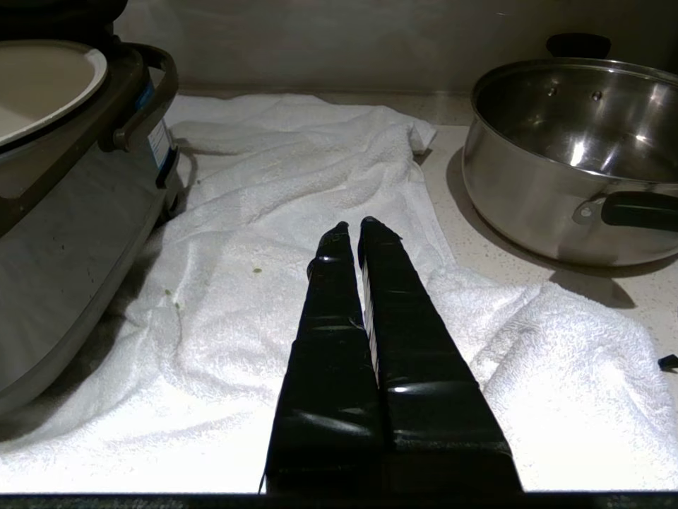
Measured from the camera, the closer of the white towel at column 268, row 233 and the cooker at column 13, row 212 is the cooker.
